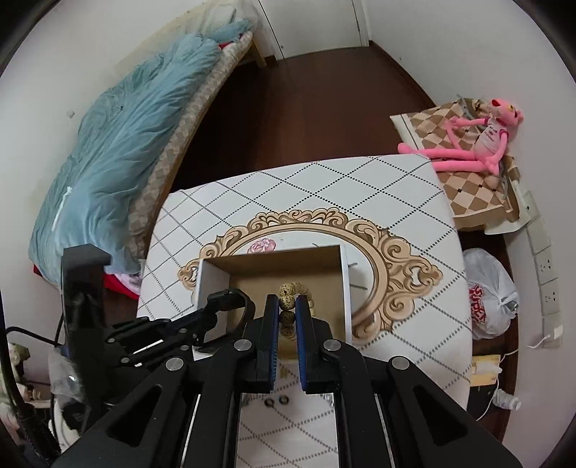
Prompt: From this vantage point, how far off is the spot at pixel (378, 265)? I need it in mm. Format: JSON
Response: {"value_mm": 270}

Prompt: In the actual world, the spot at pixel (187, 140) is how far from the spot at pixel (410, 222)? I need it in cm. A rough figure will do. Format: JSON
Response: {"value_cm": 74}

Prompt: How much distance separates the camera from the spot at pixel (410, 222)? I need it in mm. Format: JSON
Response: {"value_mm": 277}

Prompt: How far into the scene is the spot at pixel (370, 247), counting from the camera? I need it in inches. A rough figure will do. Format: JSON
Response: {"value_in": 11}

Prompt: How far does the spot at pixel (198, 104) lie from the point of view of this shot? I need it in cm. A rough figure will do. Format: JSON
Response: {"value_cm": 71}

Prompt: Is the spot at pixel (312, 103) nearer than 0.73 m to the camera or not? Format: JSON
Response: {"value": false}

